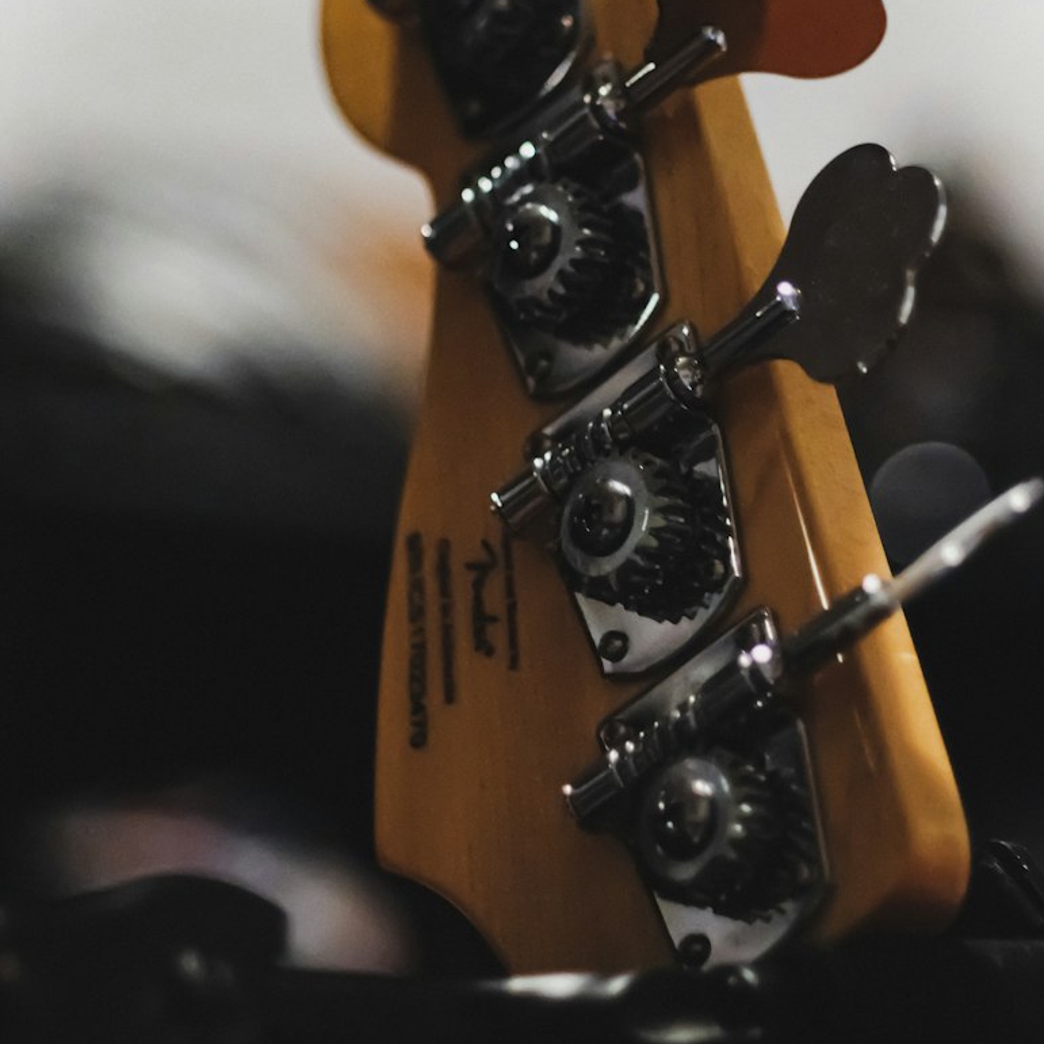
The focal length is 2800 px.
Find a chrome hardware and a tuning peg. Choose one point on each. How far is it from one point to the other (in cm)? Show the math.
Chrome hardware: at (679, 424), depth ≈ 43.1 cm
Tuning peg: at (737, 742), depth ≈ 40.9 cm
Offset in the image plane ≈ 4.7 cm
Depth offset = 43.1 − 40.9 = 2.2 cm
Total distance = √(offset in the image plane² + depth offset²) = √(4.7² + 2.2²) = 5.2 cm
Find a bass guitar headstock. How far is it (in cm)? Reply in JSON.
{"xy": [630, 367], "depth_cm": 44.3}
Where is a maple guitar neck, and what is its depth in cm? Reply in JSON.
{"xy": [519, 611], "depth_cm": 45.3}
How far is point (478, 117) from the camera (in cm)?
48.0
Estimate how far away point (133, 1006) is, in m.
0.337
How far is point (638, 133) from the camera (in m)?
0.455
